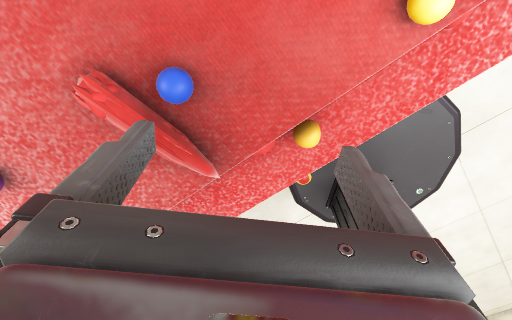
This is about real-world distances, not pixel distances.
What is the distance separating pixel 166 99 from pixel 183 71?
0.023 m

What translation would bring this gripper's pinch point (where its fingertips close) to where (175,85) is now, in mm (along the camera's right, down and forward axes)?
(-50, -43, 19)

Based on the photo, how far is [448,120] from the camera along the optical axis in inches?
28.71

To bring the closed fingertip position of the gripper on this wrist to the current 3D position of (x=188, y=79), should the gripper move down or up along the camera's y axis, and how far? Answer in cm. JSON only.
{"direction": "up", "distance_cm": 4.9}

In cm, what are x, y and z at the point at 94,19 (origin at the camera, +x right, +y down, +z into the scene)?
(-10.9, -9.5, 18.3)

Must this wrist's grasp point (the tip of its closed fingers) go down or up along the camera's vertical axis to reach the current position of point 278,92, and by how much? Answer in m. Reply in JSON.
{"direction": "up", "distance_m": 0.045}

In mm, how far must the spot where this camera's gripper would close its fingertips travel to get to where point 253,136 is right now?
67

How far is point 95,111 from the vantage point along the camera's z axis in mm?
190

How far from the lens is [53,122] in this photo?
222 mm

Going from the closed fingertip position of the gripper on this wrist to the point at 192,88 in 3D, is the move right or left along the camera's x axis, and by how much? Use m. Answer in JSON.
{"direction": "left", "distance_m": 0.041}

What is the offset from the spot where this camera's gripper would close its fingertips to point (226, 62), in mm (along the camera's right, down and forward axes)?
(-17, -64, 34)

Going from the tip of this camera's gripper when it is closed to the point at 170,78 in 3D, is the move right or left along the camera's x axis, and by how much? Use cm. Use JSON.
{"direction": "left", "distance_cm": 5.3}

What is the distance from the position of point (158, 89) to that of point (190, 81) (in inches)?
0.89

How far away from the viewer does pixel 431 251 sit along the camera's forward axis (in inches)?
3.01

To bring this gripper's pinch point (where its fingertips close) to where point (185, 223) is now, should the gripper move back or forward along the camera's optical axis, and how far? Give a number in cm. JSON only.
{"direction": "back", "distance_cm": 9.1}

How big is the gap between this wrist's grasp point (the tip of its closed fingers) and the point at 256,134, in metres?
0.066

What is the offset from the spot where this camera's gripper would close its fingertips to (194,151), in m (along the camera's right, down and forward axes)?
(-0.045, 0.000, 0.055)

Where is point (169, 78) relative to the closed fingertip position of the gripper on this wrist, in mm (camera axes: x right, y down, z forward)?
(-54, -48, 18)

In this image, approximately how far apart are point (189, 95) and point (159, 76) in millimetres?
23

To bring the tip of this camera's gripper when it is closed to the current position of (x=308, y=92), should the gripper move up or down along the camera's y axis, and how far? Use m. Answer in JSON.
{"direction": "up", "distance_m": 0.045}
